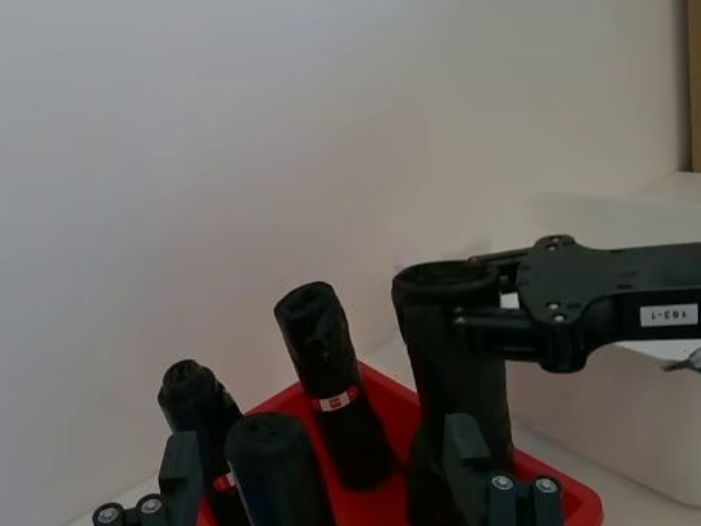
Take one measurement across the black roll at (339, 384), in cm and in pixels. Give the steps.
Physical size ≈ 3.7 cm
Endpoints: (309, 396), (359, 377)
Size in pixels = √((359 - 309)² + (396 - 377)²) = 53 px
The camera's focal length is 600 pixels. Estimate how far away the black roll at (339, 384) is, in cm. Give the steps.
Depth = focal length · physical size / size in pixels = 600 · 3.7 / 53 = 41.9 cm
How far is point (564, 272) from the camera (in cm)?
27.2
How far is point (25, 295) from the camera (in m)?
0.46
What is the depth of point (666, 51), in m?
0.78
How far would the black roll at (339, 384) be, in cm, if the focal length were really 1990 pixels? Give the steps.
Depth = focal length · physical size / size in pixels = 1990 · 3.7 / 53 = 138.9 cm
